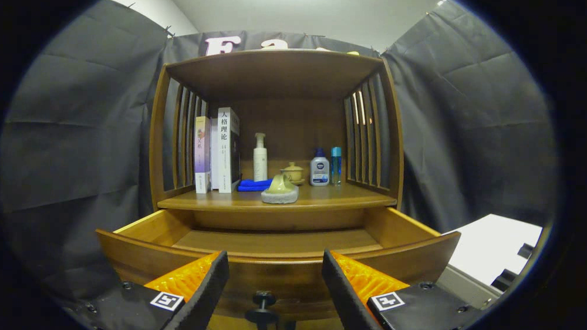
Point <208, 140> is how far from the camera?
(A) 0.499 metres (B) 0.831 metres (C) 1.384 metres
(A) 0.499 metres
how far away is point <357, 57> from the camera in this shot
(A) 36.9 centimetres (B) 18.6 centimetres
(A) 36.9 centimetres
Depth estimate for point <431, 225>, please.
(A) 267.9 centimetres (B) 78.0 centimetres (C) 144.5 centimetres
(B) 78.0 centimetres
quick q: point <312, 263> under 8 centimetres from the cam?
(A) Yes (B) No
(B) No
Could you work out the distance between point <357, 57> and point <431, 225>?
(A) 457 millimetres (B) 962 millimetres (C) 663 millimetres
(B) 962 millimetres
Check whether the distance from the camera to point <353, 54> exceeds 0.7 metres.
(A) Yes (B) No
(B) No
